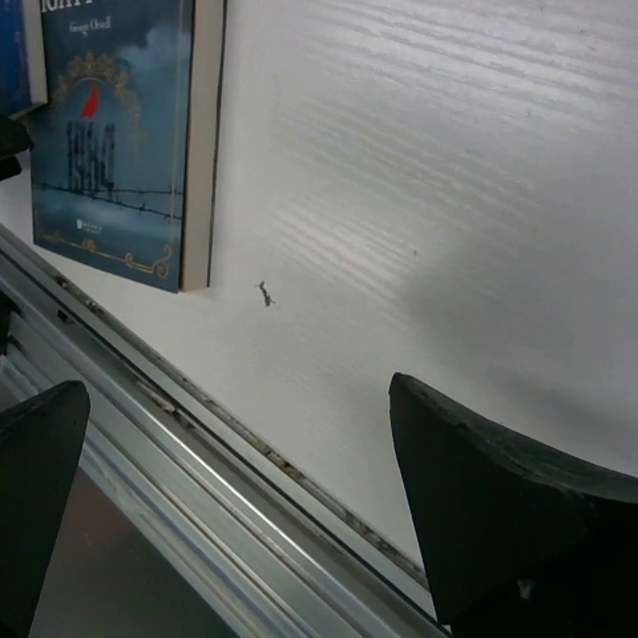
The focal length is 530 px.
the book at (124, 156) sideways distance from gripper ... 2.3 in to the left
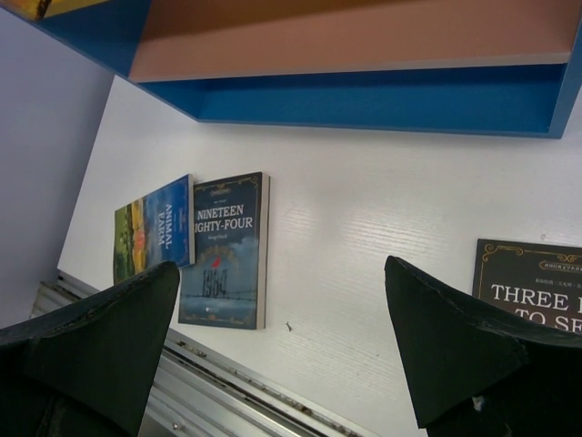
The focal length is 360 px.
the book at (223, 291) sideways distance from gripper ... 3.4 in to the left
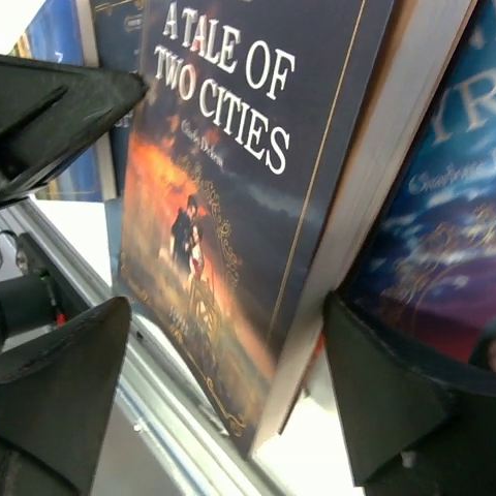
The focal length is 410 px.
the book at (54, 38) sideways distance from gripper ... 4.9 in to the left
